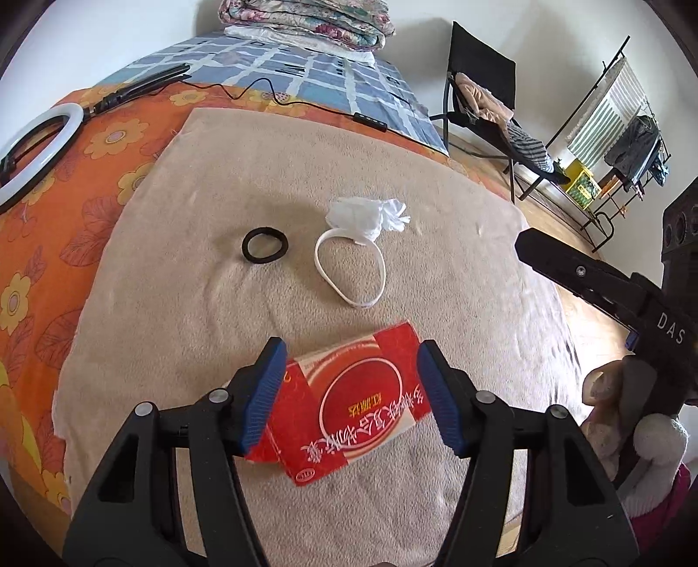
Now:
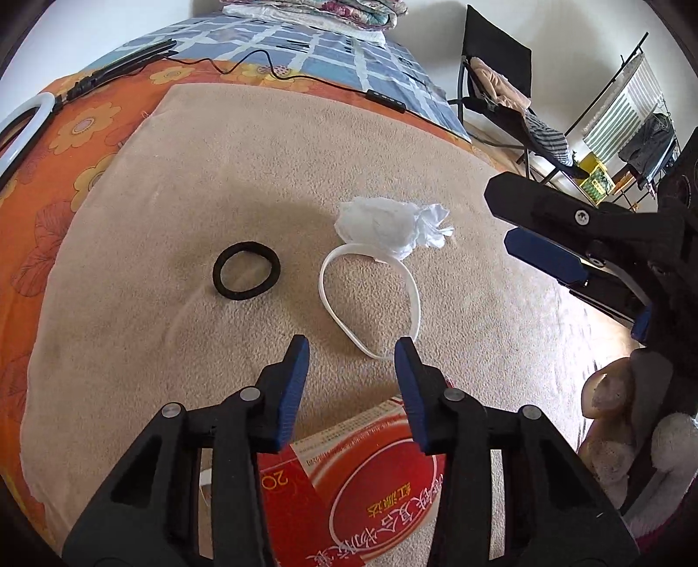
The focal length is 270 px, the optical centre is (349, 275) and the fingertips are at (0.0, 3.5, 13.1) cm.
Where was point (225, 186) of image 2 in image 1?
[245, 189]
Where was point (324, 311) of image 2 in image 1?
[318, 274]
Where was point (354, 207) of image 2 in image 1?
[338, 204]
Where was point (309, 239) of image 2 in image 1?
[308, 226]
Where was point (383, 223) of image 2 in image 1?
[358, 214]
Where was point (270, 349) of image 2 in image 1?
[280, 297]
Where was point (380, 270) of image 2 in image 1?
[359, 249]
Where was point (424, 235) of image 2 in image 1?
[387, 221]
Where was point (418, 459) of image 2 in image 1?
[387, 374]
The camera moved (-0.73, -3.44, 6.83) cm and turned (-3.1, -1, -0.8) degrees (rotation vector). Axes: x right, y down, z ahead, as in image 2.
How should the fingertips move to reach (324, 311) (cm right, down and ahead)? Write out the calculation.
In image 1: (318, 274)
Lens distortion: small
Without the rotation = (318, 274) rotated by (3.1, 1, 0.8) degrees = (323, 259)
Parallax in y = 259 - 311 = -52 px
Pixels from centre = 259 - 275 = -16 px
Depth = (focal length · move down - pixels from centre · move ahead) / parallax = (270 · (-3.44) - (-16) · 6.83) / (-52) = (-928.8 - (-109.28)) / (-52) = -819.52 / (-52) = 15.8 cm
Right of the camera = (x - centre x) · depth / focal length = (324 - 349) · 15.8 / 270 = -1.5 cm
Down from the camera = (y - centre y) · depth / focal length = (311 - 275) · 15.8 / 270 = 2.1 cm
Offset = (right, down, depth) - fingertips = (-1.5, 2.1, 15.8) - (0.0, 3.5, 13.1) = (-1.5, -1.4, 2.7) cm
Would the fingertips close on that exact spot? no
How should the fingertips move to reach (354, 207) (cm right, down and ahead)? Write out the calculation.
In image 1: (338, 204)
Lens distortion: too large to triangulate
Depth by eye ≈ 16.3 cm
Right of the camera = (x - centre x) · depth / focal length = (354 - 349) · 16.3 / 270 = 0.3 cm
Down from the camera = (y - centre y) · depth / focal length = (207 - 275) · 16.3 / 270 = -4.1 cm
Offset = (right, down, depth) - fingertips = (0.3, -4.1, 16.3) - (0.0, 3.5, 13.1) = (0.3, -7.6, 3.2) cm
Would the fingertips close on that exact spot? no
